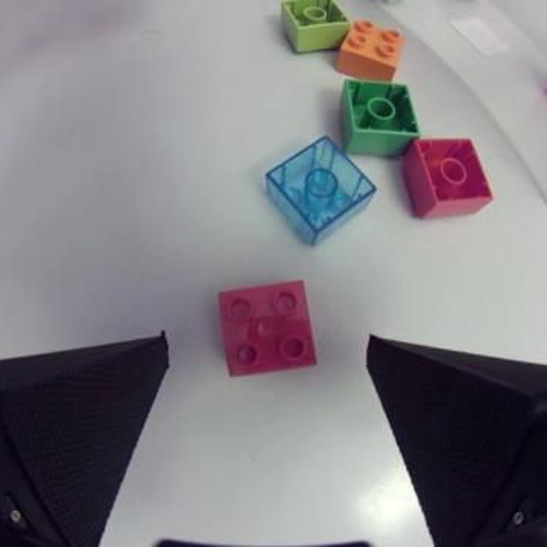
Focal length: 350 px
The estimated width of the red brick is 1.3 inches.
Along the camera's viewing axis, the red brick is 4.7 inches out.
